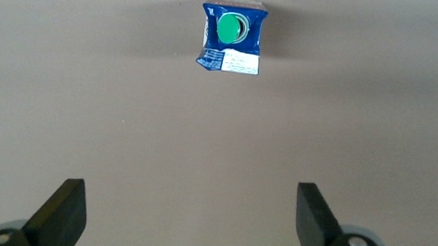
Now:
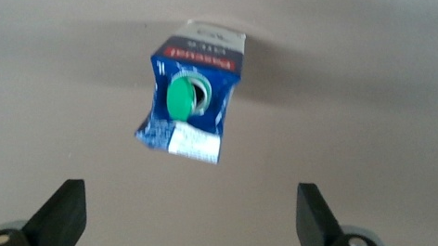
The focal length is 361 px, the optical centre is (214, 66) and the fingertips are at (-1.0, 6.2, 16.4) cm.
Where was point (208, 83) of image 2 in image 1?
[245, 18]
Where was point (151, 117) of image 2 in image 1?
[207, 47]
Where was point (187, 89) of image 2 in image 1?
[234, 19]
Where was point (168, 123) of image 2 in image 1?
[219, 51]
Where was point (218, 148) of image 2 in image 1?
[257, 64]
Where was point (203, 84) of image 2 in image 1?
[242, 19]
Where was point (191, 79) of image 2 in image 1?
[234, 15]
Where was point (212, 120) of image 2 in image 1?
[251, 45]
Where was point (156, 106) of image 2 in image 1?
[209, 39]
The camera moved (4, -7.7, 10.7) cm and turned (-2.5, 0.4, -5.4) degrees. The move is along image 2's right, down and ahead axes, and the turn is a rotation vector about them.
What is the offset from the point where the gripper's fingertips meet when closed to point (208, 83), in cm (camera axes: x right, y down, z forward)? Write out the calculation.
Match in image 1: (245, 18)
Lens distortion: small
With the camera's turn undone = (245, 18) rotated by (2.5, -0.4, 5.4) degrees = (248, 5)
Parallax in y = 5 − 83 = -78 px
Pixels from centre = 5 − 66 = -61 px
Depth = (focal length × move down − pixels from centre × move ahead) / parallax = (361 × (-7.7) − (-61) × 10.7) / (-78) = (-2779.7 − (-652.7)) / (-78) = -2127 / (-78) = 27.3 cm
Right of the camera = (x − centre x) × depth / focal length = (208 − 214) × 27.3 / 361 = -0.5 cm
Down from the camera = (y − centre y) × depth / focal length = (83 − 66) × 27.3 / 361 = 1.3 cm
From the fingertips = (right, down, depth) − fingertips = (-0.5, 1.3, 27.3) − (-1.0, 6.2, 16.4) = (0.5, -4.9, 10.9) cm
Would the fingertips close on that exact spot? no
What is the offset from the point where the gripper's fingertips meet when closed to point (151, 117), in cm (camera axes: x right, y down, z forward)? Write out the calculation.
Match in image 1: (207, 47)
Lens distortion: small
With the camera's turn undone = (207, 47) rotated by (2.5, -0.4, 5.4) degrees = (207, 30)
Parallax in y = 30 − 117 = -87 px
Pixels from centre = 30 − 66 = -36 px
Depth = (focal length × move down − pixels from centre × move ahead) / parallax = (361 × (-7.7) − (-36) × 10.7) / (-87) = (-2779.7 − (-385.2)) / (-87) = -2394.5 / (-87) = 27.5 cm
Right of the camera = (x − centre x) × depth / focal length = (151 − 214) × 27.5 / 361 = -4.8 cm
Down from the camera = (y − centre y) × depth / focal length = (117 − 66) × 27.5 / 361 = 3.9 cm
From the fingertips = (right, down, depth) − fingertips = (-4.8, 3.9, 27.5) − (-1.0, 6.2, 16.4) = (-3.8, -2.3, 11.1) cm
Would the fingertips close on that exact spot? no
